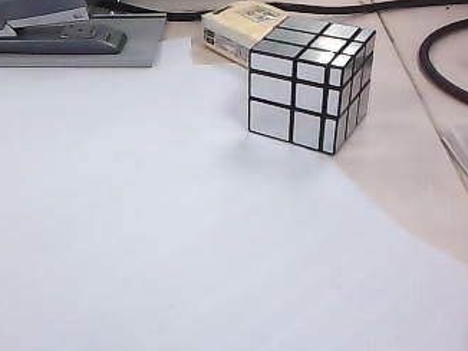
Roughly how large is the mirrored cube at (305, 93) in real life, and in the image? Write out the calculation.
Physical size ≈ 7.7 cm
Edges: (295, 143), (321, 21)
Size in the image = sqrt((321 - 295)^2 + (143 - 21)^2) = 125 px
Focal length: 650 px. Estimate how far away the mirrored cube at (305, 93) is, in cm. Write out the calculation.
Distance from the camera = focal length * physical size / size in the image = 650 * 7.7 / 125 = 40.0 cm
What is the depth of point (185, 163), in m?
0.386
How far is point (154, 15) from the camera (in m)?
0.564
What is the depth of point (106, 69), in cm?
49.5
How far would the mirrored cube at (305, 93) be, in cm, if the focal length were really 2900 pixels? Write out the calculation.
Distance from the camera = focal length * physical size / size in the image = 2900 * 7.7 / 125 = 178.6 cm
